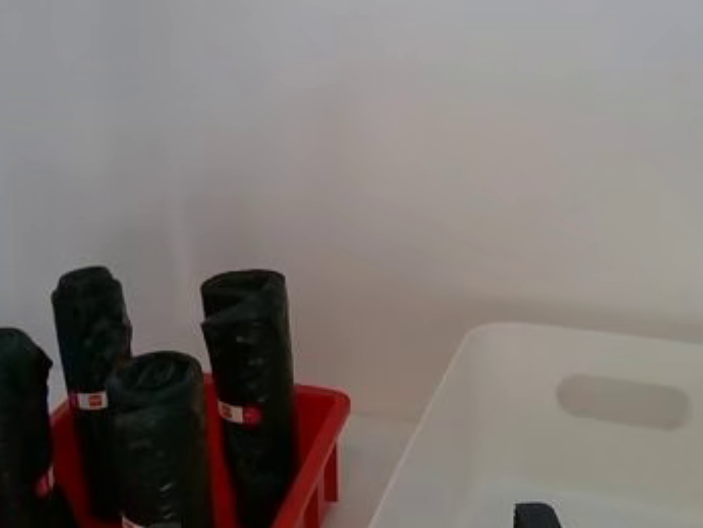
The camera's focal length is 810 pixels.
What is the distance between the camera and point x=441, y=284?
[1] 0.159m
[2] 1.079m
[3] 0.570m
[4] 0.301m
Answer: [3] 0.570m
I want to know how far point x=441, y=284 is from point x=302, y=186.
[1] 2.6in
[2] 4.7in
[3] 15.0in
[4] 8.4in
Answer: [2] 4.7in
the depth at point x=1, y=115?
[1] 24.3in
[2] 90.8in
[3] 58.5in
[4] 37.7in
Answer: [1] 24.3in
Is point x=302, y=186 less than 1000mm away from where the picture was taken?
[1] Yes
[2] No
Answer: [1] Yes
